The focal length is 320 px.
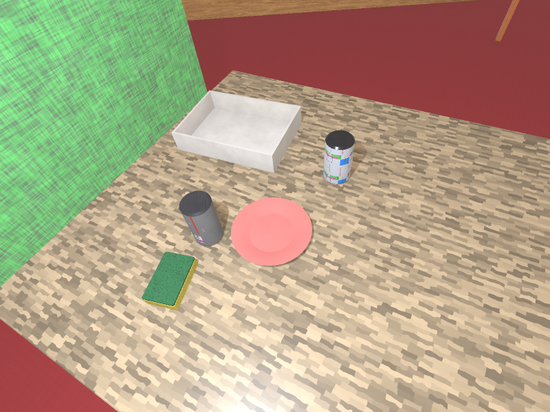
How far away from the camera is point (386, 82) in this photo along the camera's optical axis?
7.468 feet

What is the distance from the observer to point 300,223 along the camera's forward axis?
0.717 m

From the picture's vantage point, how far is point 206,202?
2.075ft

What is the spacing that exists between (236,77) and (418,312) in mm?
952

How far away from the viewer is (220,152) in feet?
2.812

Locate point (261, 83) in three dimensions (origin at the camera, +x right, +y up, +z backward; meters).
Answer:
(-0.047, 0.426, -1.102)

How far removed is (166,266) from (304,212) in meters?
0.320

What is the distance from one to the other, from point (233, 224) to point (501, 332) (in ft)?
1.797

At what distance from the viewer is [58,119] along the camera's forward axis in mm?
848

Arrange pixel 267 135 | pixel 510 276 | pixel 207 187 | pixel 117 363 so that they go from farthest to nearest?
pixel 267 135
pixel 207 187
pixel 510 276
pixel 117 363

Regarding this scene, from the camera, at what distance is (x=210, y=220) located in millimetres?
651

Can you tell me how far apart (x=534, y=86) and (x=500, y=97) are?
26.8cm

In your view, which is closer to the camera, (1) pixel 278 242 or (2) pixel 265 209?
(1) pixel 278 242

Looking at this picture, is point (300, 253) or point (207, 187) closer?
point (300, 253)

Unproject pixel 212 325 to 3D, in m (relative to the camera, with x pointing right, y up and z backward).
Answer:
(-0.118, -0.227, -0.604)

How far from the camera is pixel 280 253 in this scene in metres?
0.676

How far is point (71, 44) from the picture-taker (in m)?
0.814

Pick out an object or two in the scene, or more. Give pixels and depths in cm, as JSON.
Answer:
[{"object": "can", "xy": [338, 156], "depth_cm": 71.5}, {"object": "plate", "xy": [271, 231], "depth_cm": 71.8}, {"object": "bin", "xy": [239, 130], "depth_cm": 95.1}]
